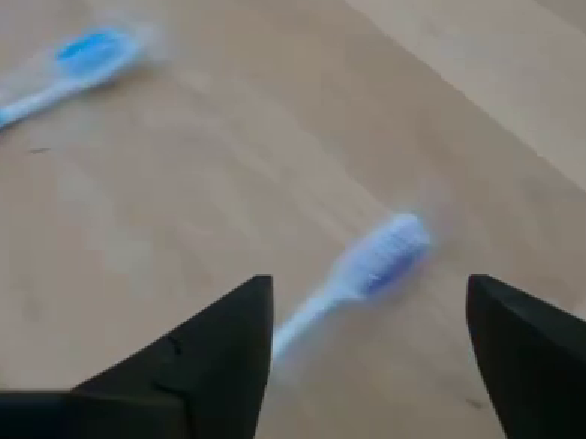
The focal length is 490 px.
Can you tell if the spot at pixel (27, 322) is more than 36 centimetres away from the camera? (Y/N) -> N
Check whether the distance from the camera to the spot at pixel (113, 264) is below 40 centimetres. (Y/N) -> Y
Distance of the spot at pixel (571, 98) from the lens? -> around 15.8 centimetres
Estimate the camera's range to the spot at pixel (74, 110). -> around 20.8 centimetres
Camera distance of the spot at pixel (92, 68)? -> around 20.1 centimetres
